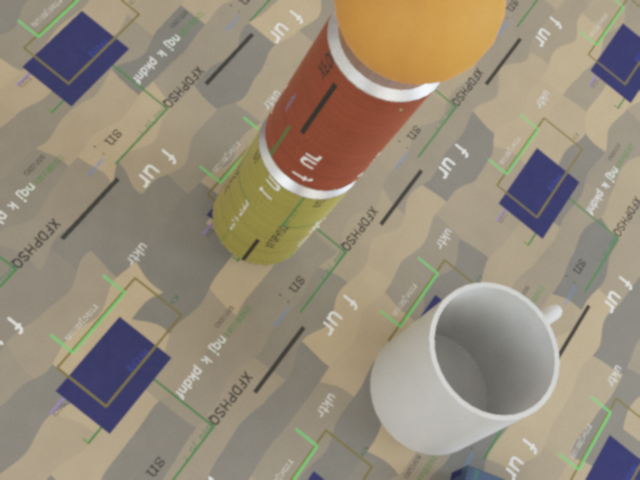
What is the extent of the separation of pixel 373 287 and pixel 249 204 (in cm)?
13.2

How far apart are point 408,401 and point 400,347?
1.38 inches

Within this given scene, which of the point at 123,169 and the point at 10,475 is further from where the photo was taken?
the point at 123,169

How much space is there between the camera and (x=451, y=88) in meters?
0.925

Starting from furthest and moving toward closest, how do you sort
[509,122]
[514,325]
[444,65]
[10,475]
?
[509,122] → [514,325] → [10,475] → [444,65]

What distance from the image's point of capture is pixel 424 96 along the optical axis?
616 millimetres

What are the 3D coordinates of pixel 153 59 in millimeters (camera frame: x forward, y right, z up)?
(849, -117, 127)

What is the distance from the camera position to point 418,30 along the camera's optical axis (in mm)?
548

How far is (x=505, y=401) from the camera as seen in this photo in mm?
800

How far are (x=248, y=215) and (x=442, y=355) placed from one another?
17.6 cm

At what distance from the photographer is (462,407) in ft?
2.355

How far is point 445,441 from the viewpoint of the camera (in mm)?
773

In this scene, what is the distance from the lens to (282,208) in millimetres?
731

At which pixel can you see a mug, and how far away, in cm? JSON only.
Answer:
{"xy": [475, 361], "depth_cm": 83.9}

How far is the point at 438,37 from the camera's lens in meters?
0.550

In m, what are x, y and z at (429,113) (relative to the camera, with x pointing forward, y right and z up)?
(0.909, 0.082, 0.095)

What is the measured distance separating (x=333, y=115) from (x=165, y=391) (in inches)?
9.14

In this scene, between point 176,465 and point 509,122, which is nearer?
point 176,465
